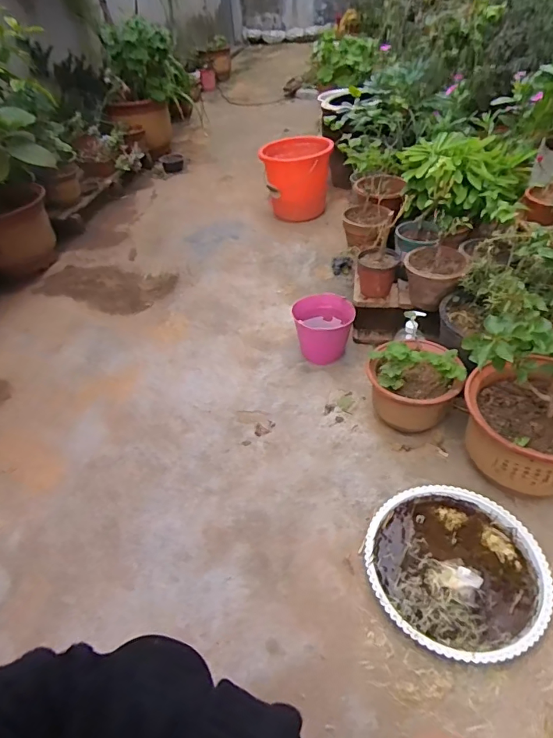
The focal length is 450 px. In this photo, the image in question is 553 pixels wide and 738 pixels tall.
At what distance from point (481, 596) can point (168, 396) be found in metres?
0.904

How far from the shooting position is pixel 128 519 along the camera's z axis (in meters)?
0.989

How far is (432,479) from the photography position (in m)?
1.057

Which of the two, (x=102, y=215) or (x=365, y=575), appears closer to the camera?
(x=365, y=575)

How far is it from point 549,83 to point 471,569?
1.234 m

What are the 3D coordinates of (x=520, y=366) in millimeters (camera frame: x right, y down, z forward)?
(440, -5, 827)

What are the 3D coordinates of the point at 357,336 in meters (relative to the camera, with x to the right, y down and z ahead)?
(0.259, -0.103, 1.452)

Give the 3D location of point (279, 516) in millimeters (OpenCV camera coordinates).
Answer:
(7, 328, 1012)

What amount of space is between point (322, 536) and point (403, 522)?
0.558 ft

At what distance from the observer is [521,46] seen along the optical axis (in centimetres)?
147.2

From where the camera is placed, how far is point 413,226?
4.376 ft

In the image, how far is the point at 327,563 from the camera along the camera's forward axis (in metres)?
0.931

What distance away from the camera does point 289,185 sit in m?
2.002

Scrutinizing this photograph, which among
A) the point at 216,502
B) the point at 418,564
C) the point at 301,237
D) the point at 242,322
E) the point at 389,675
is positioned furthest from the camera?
the point at 301,237

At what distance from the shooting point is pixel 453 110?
4.931 ft

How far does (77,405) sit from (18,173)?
125.9 cm

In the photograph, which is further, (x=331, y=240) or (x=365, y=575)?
(x=331, y=240)

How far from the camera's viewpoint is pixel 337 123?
1.580 metres

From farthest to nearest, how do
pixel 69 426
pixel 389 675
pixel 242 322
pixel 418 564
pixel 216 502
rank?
pixel 242 322, pixel 69 426, pixel 216 502, pixel 418 564, pixel 389 675

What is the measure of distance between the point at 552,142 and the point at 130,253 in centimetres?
164.3

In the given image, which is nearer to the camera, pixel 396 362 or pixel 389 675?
pixel 389 675

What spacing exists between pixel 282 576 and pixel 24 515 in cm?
62.4

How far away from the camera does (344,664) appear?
2.612ft
